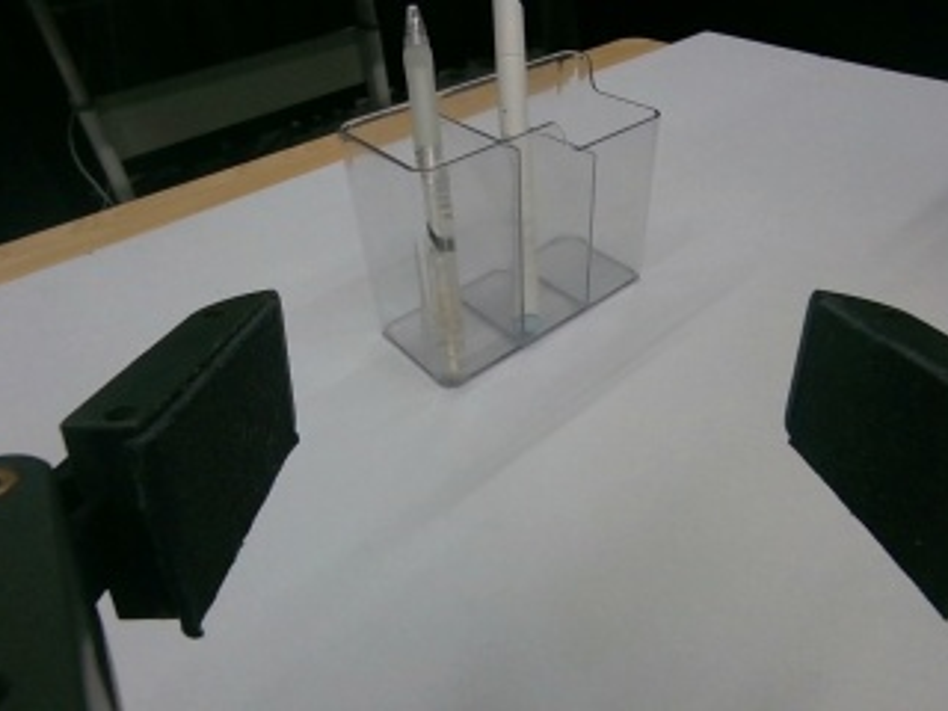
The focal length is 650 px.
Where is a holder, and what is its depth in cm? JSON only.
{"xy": [475, 300], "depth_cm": 26.2}
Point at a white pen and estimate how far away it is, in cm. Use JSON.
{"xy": [436, 247], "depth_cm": 23.7}
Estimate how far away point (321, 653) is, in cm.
19.6
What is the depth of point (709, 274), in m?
0.337
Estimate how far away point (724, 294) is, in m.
0.323
